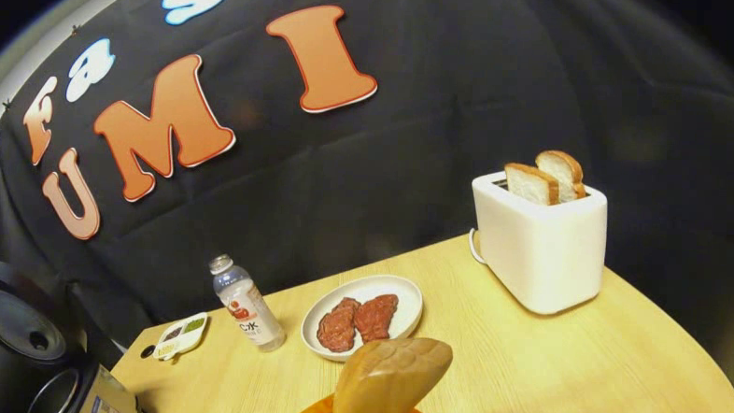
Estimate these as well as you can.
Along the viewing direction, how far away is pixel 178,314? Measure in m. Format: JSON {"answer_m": 0.709}
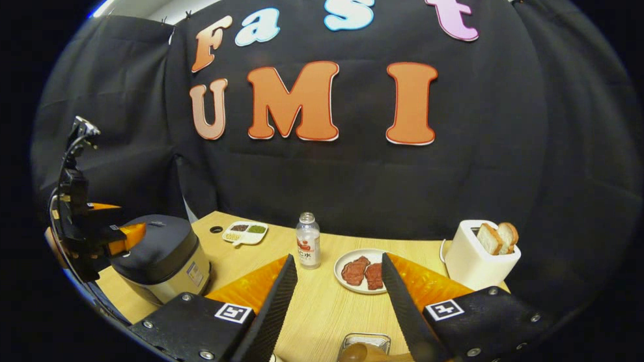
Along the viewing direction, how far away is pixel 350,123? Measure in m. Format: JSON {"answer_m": 0.641}
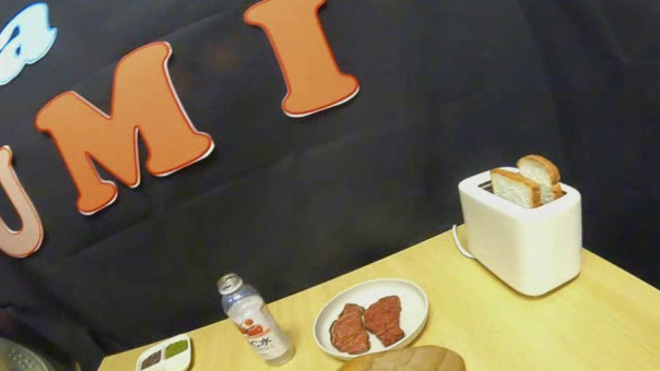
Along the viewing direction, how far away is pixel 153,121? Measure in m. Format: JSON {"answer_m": 0.635}
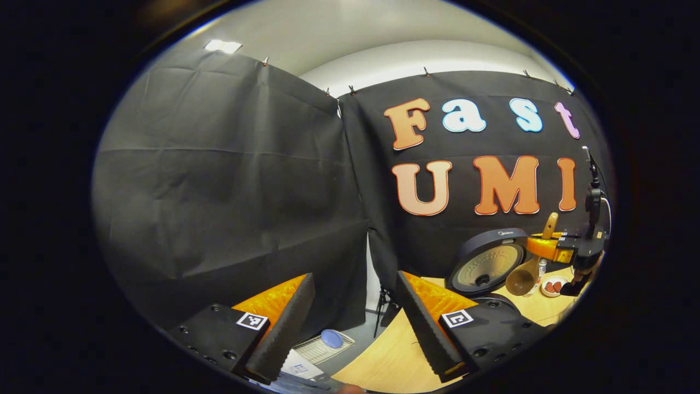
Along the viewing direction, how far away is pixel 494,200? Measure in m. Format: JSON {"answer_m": 0.631}
